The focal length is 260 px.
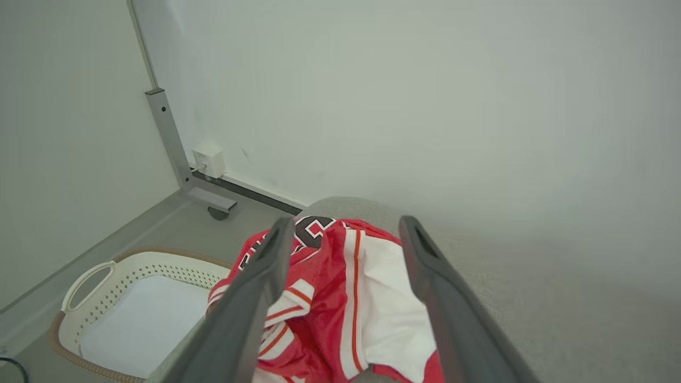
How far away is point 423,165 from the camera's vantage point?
1.871 feet

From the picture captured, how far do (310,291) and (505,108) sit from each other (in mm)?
461

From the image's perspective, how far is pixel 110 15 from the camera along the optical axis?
1.604ft

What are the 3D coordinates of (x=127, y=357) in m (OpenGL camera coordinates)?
(-0.375, -0.310, -0.445)

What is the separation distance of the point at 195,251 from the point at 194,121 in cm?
39.7

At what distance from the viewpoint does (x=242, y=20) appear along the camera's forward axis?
1.851ft

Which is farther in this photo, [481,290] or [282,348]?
[481,290]

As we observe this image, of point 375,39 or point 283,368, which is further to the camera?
point 375,39

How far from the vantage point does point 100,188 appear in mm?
585

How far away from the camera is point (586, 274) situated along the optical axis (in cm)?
31.4

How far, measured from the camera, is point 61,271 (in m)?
0.556

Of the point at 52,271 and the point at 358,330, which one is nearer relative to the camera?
the point at 358,330

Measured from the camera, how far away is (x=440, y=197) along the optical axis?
1.955 ft

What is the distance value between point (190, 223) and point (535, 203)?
0.891 metres

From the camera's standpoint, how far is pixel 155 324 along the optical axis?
1.639ft

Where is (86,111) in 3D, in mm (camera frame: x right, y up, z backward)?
(-512, 148, -511)

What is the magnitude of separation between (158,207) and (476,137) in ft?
2.760

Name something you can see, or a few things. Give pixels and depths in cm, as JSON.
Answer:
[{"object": "white basket", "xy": [85, 277], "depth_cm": 45.8}]
